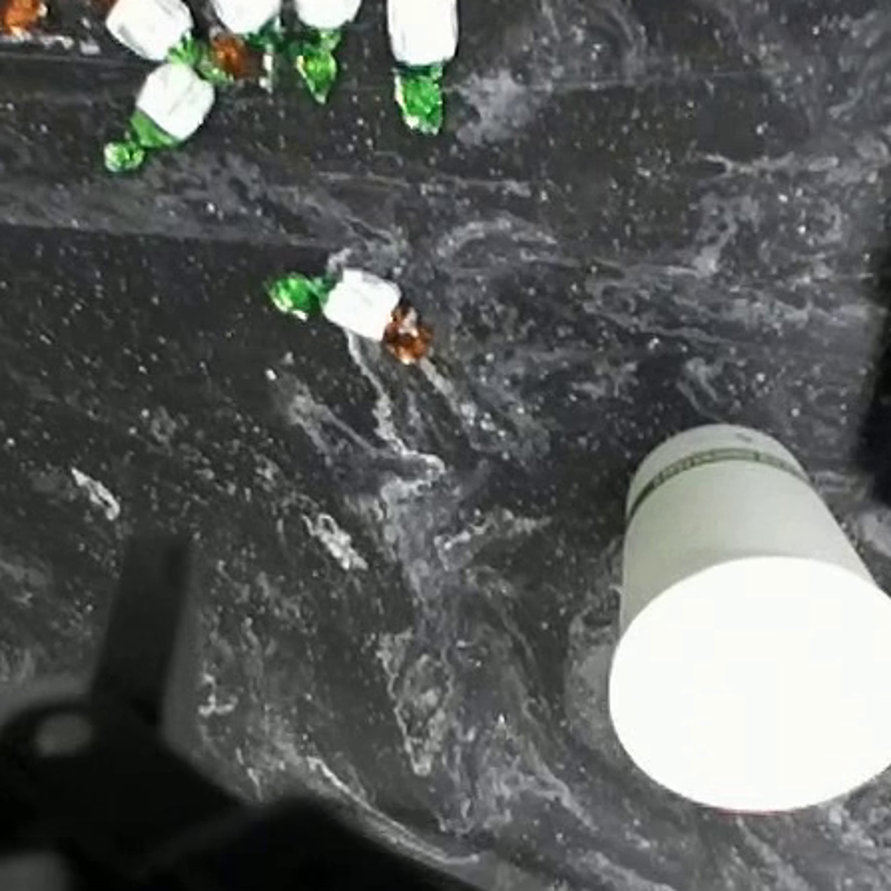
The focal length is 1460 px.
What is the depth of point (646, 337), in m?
0.490
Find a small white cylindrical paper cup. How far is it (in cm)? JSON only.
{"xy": [760, 620], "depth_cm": 40.3}
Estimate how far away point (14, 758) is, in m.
0.113
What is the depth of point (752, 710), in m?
0.412
